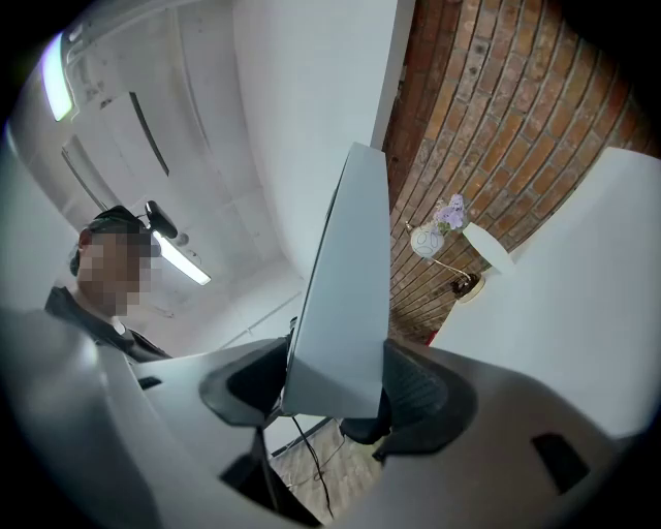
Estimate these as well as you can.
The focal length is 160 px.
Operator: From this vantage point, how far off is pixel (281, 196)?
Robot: 1.65 m.
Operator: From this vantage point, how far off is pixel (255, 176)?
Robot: 1.89 m.
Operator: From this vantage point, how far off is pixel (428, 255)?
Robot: 0.57 m.
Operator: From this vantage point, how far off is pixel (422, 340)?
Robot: 1.24 m.
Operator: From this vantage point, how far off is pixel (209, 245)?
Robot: 2.18 m.
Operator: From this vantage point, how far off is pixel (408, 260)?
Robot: 0.93 m.
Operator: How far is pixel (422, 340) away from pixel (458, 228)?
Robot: 1.22 m.
